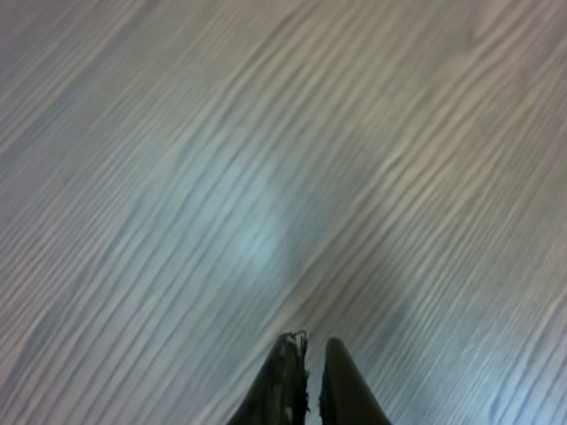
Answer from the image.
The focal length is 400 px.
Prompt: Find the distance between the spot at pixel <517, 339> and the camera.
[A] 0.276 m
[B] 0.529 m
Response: [A] 0.276 m

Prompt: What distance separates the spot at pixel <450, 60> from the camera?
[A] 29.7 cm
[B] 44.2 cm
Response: [A] 29.7 cm

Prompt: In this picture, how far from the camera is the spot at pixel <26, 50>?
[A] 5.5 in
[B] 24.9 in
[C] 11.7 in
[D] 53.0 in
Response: [C] 11.7 in

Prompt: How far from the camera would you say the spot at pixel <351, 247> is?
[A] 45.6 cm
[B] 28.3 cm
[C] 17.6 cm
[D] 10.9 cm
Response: [B] 28.3 cm

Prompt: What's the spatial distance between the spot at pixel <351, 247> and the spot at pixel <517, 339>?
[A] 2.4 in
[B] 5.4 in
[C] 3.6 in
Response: [B] 5.4 in

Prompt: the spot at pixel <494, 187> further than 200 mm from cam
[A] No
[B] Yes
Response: [B] Yes

